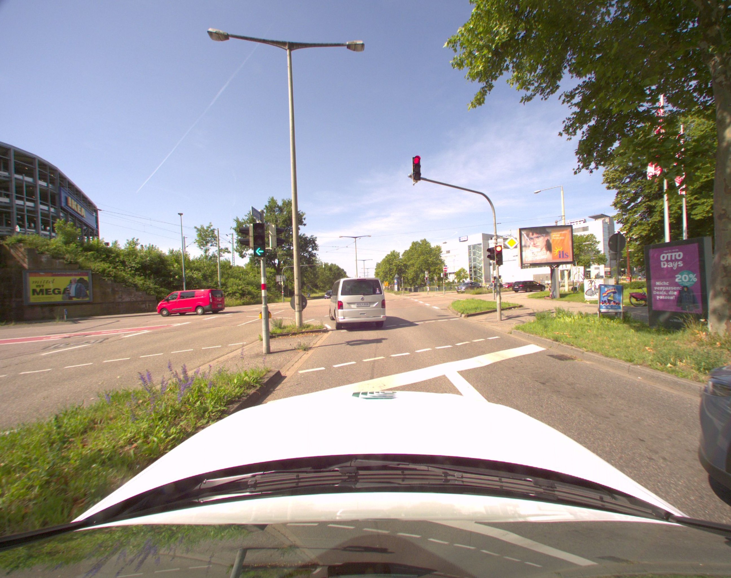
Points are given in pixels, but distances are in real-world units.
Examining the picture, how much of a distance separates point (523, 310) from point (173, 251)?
41.4m

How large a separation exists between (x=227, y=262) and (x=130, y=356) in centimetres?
5184

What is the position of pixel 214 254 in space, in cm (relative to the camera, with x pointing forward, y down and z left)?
(4134, -494, 2355)

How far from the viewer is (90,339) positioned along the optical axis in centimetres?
1132

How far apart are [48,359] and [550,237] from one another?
1025 inches

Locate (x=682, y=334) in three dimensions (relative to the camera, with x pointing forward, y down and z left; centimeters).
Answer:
(552, 93, -630)

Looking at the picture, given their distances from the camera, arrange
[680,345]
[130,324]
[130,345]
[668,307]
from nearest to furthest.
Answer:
[680,345] → [668,307] → [130,345] → [130,324]

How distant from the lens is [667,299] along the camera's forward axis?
7427 millimetres

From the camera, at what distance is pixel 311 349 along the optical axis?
7.13 meters

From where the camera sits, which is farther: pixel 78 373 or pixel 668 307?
pixel 668 307

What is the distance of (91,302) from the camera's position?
2490cm

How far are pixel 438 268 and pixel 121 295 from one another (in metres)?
69.4

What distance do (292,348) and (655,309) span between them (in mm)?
10143

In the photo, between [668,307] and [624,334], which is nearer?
[624,334]

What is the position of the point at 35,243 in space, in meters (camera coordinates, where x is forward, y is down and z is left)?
(23.43, -3.72, 28.73)

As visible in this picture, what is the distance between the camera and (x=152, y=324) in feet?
51.8

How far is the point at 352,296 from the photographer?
31.7 feet

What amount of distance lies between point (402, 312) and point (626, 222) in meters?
42.6

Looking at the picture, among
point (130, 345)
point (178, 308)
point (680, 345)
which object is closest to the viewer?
point (680, 345)

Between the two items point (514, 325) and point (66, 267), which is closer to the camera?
point (514, 325)

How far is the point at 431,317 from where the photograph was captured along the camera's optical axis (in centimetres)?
1387

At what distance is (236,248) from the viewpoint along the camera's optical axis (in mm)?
55820

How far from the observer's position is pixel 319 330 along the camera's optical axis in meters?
9.71
